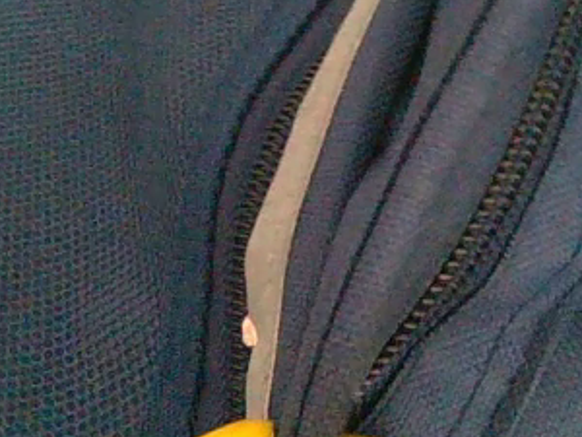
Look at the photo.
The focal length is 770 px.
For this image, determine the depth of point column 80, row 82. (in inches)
I'd say 5.3 in.
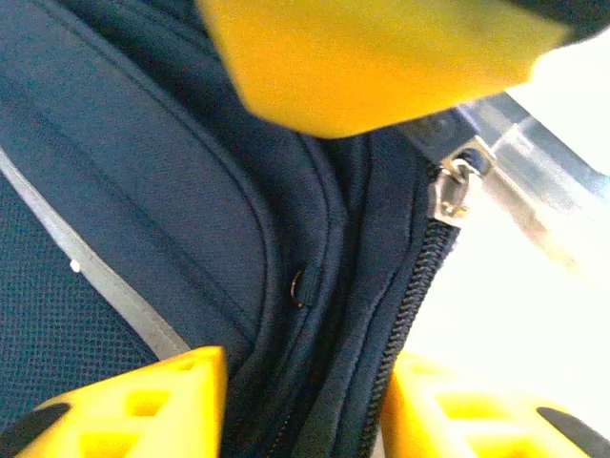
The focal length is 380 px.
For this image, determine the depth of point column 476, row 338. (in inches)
I'd say 4.9 in.
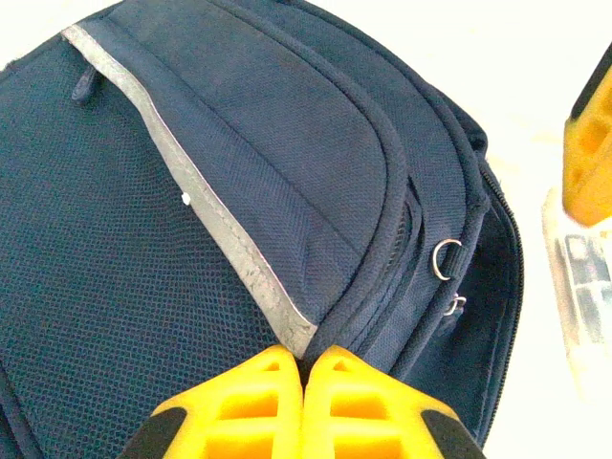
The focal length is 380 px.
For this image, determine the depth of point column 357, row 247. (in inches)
I'd say 4.2 in.
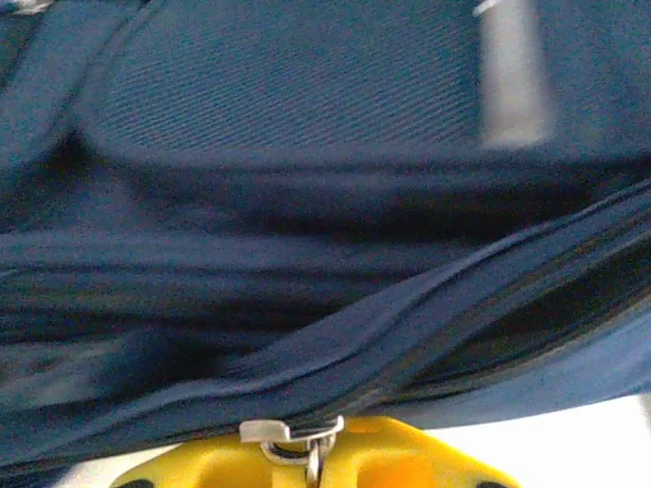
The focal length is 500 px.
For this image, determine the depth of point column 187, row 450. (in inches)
I'd say 2.8 in.
